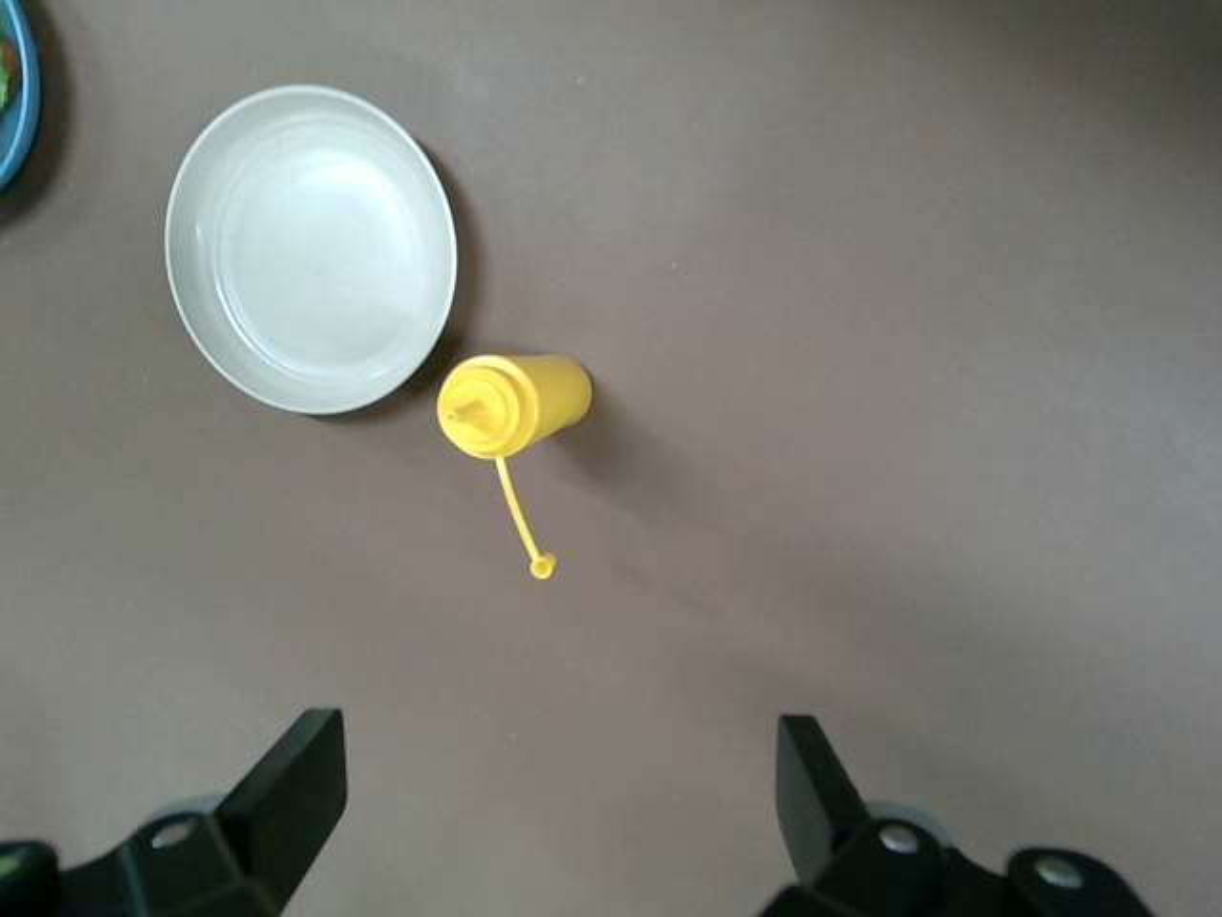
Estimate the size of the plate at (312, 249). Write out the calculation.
Actual size ≈ 19.9 cm
Opposite edges: (310, 86), (310, 413)
Apparent size = 413 - 86 = 327 px
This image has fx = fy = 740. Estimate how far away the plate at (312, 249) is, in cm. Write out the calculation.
Depth = focal length · actual size / apparent size = 740 · 19.9 / 327 = 45.0 cm
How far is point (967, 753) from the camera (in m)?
0.47
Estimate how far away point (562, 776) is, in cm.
52.0
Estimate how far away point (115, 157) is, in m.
0.50
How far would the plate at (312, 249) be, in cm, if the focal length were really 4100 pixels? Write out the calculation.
Depth = focal length · actual size / apparent size = 4100 · 19.9 / 327 = 249.5 cm
